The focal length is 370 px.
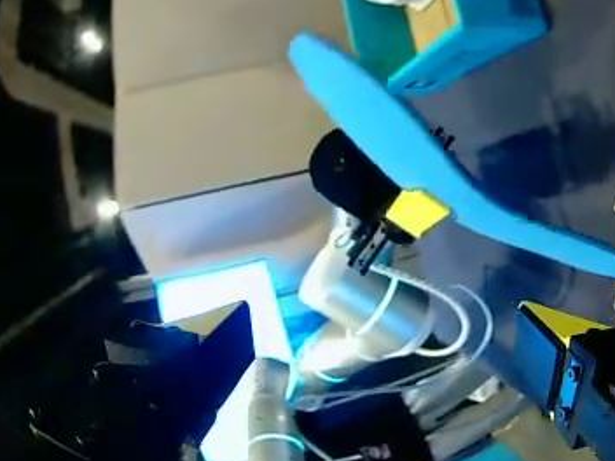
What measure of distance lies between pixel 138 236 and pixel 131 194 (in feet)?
0.746

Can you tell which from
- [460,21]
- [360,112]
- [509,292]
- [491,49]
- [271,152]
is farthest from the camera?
[271,152]

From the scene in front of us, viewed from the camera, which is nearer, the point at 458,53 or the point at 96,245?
the point at 458,53

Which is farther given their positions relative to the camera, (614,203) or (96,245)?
(96,245)

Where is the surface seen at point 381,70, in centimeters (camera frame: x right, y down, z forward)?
(14.2, -31.9, 67.4)

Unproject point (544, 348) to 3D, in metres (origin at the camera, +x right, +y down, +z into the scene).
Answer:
(0.062, 0.035, 0.082)

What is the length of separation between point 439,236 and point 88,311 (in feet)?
15.026

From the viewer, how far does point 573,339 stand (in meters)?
0.071

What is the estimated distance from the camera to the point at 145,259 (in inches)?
75.41

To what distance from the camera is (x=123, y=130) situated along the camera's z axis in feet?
5.908

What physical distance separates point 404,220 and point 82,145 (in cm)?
492.6

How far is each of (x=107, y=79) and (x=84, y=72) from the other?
0.378m

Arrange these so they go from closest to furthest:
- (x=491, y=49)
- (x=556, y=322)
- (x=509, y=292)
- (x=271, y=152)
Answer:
(x=556, y=322) → (x=491, y=49) → (x=509, y=292) → (x=271, y=152)

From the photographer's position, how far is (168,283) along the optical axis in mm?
1919

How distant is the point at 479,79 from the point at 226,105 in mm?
1572

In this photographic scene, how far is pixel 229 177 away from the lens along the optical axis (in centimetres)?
179.5

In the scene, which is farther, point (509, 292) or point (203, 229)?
point (203, 229)

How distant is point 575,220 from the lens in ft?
1.291

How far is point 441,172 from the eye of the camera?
16.3cm

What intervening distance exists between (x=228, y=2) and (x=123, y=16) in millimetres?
670

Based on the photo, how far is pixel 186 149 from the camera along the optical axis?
1802 mm

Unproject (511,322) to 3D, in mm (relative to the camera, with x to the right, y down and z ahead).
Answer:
(376, 189, 612)

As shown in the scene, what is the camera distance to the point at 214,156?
5.916 feet
